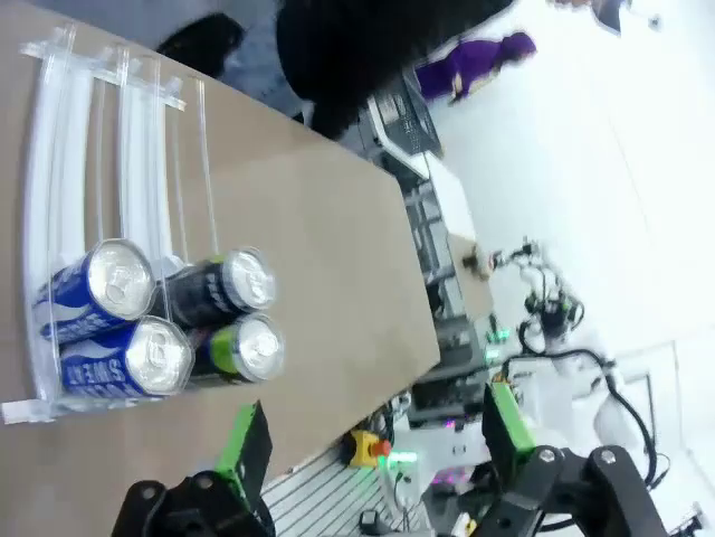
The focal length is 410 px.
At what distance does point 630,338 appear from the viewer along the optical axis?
3.39 meters

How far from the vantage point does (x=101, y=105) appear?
1.217 feet

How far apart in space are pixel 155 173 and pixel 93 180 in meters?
0.09

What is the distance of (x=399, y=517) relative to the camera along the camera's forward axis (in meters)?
0.98

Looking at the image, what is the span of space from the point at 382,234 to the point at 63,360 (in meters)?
0.86

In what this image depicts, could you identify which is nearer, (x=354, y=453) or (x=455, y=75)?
(x=354, y=453)

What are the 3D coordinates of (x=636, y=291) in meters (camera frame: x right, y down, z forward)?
(2.768, 0.162, 3.388)

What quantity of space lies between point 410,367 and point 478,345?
167.7cm

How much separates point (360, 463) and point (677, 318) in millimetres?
3921

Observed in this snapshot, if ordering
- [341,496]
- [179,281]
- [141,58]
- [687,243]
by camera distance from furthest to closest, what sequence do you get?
[687,243] → [341,496] → [141,58] → [179,281]

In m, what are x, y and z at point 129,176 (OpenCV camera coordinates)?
(-0.255, -0.110, 0.394)

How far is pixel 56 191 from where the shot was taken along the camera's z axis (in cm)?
30.8

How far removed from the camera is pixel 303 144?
0.78 meters

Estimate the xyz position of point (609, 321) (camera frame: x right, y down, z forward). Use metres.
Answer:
(2.513, 0.464, 3.515)

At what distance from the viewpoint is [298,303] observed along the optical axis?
0.64 meters

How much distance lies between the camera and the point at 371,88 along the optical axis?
842 millimetres

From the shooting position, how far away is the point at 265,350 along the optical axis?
1.069 feet

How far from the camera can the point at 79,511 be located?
24.7 cm

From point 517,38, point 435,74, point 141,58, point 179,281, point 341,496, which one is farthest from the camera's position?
point 435,74

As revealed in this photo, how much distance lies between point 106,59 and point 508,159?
168.49 inches

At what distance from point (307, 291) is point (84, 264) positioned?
47.1 centimetres

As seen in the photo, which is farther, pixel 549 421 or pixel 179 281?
pixel 549 421

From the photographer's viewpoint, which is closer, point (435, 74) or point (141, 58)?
point (141, 58)
